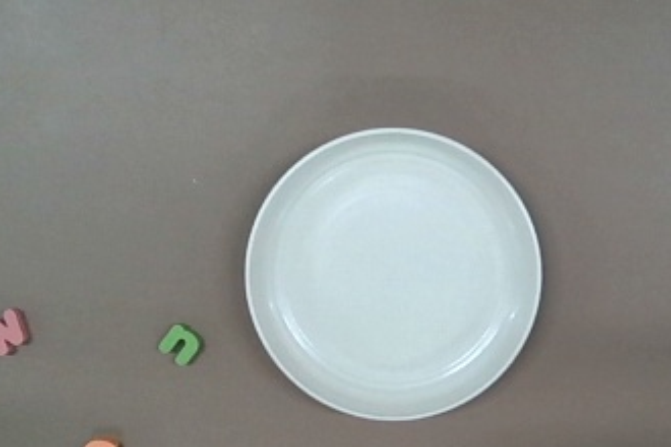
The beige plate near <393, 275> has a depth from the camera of 55cm.
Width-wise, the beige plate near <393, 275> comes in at 20cm.
